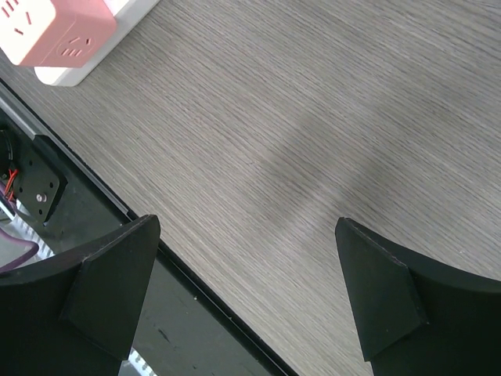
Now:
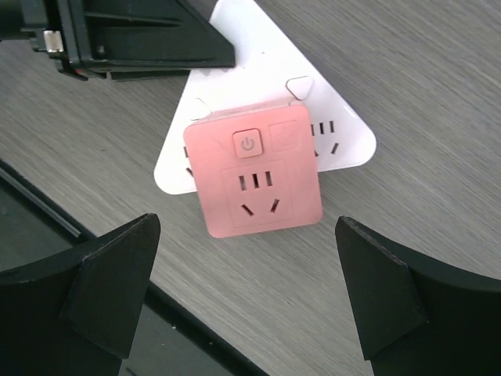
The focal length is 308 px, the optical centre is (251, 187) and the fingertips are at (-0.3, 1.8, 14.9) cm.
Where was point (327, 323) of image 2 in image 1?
[335, 310]
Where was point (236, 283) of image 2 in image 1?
[246, 261]
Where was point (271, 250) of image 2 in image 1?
[277, 231]
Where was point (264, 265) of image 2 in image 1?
[271, 246]
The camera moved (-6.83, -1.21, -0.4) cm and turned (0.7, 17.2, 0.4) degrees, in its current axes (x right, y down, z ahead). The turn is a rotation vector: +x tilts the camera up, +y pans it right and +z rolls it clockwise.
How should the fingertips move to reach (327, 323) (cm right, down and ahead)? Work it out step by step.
Same point in image 1: (335, 310)
Lens distortion: small
Corrected for the turn = (335, 310) rotated by (-0.7, -17.2, -0.4) degrees = (242, 310)
Parallax in x = 242 − 327 = -85 px
Pixels from centre = 242 − 251 = -9 px
Depth = (focal length × move right − pixels from centre × move ahead) ÷ parallax = (308 × (-6.83) − (-9) × (-0.4)) ÷ (-85) = (-2103.64 − 3.6) ÷ (-85) = -2107.24 ÷ (-85) = 24.8 cm
Right of the camera = (x − centre x) × depth ÷ focal length = (327 − 251) × 24.8 ÷ 308 = 6.1 cm
Down from the camera = (y − centre y) × depth ÷ focal length = (323 − 187) × 24.8 ÷ 308 = 11.0 cm
From the fingertips = (right, down, depth) − fingertips = (6.1, 11.0, 24.8) − (-0.3, 1.8, 14.9) = (6.4, 9.2, 9.9) cm
Between the fingers? no
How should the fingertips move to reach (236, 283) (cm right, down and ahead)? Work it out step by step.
Same point in image 1: (246, 261)
Lens distortion: small
Corrected for the turn = (246, 261) rotated by (-0.7, -17.2, -0.4) degrees = (151, 269)
Parallax in x = 151 − 236 = -85 px
Pixels from centre = 151 − 251 = -100 px
Depth = (focal length × move right − pixels from centre × move ahead) ÷ parallax = (308 × (-6.83) − (-100) × (-0.4)) ÷ (-85) = (-2103.64 − 40) ÷ (-85) = -2143.64 ÷ (-85) = 25.2 cm
Right of the camera = (x − centre x) × depth ÷ focal length = (236 − 251) × 25.2 ÷ 308 = -1.2 cm
Down from the camera = (y − centre y) × depth ÷ focal length = (283 − 187) × 25.2 ÷ 308 = 7.9 cm
From the fingertips = (right, down, depth) − fingertips = (-1.2, 7.9, 25.2) − (-0.3, 1.8, 14.9) = (-0.9, 6.1, 10.3) cm
Between the fingers? no
